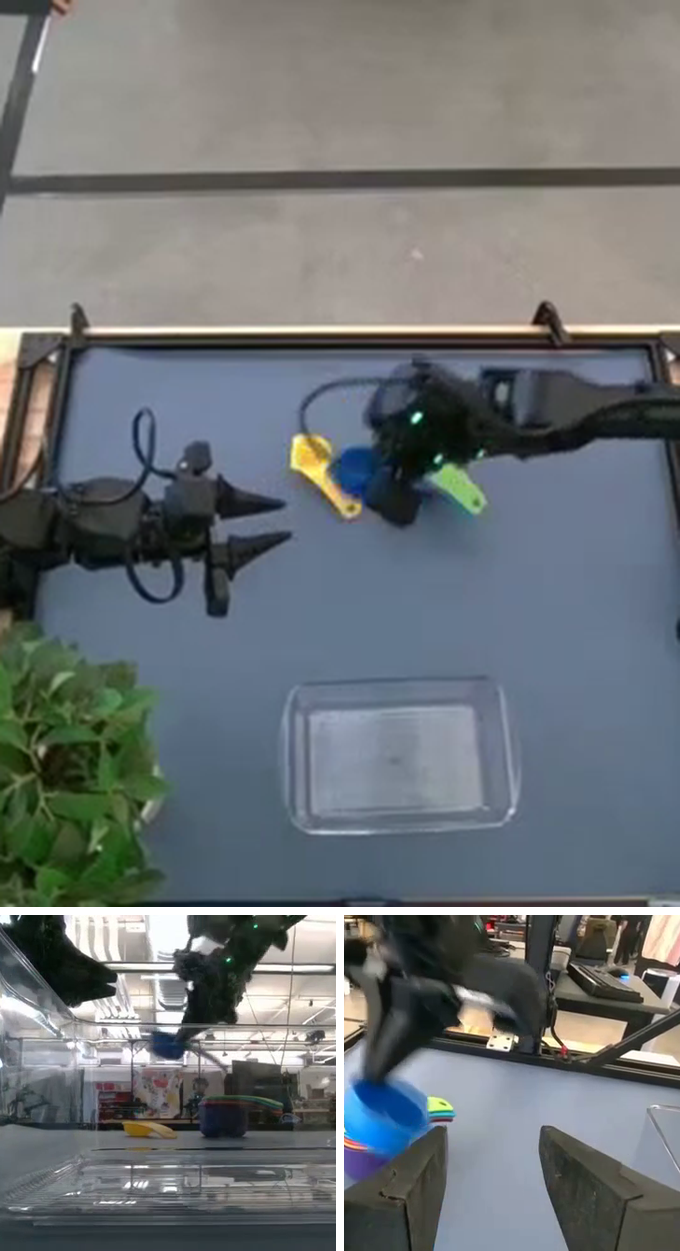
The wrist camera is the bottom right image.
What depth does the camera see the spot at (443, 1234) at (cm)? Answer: 28.3 centimetres
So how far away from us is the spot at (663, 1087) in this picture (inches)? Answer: 25.3 inches
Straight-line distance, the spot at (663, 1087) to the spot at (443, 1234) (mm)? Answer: 529 millimetres
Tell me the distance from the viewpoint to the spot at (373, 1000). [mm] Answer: 199 millimetres
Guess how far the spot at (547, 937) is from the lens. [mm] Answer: 511 millimetres
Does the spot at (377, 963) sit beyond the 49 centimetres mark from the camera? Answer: no
